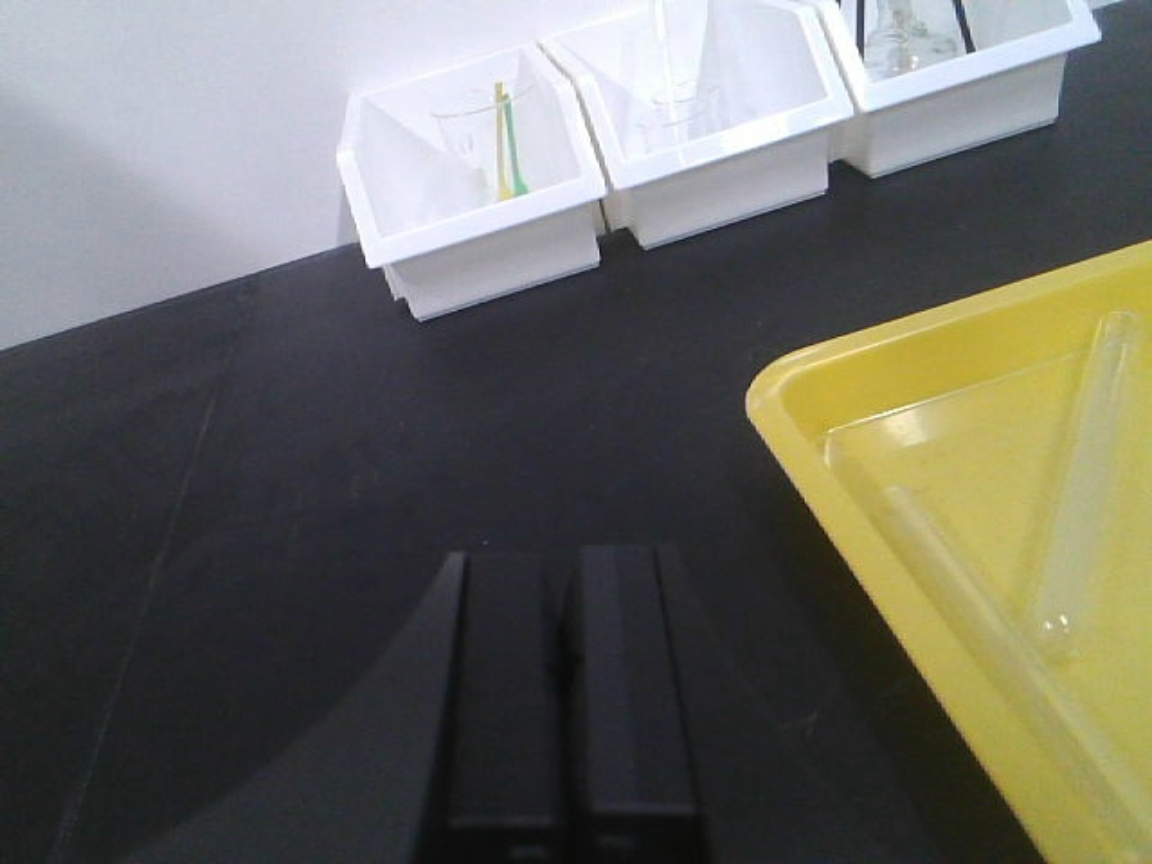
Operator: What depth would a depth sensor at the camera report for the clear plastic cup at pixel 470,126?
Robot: 28.5 in
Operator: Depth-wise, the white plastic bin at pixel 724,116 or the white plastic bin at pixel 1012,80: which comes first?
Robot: The white plastic bin at pixel 1012,80
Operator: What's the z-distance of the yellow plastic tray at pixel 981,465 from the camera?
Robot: 13.4 in
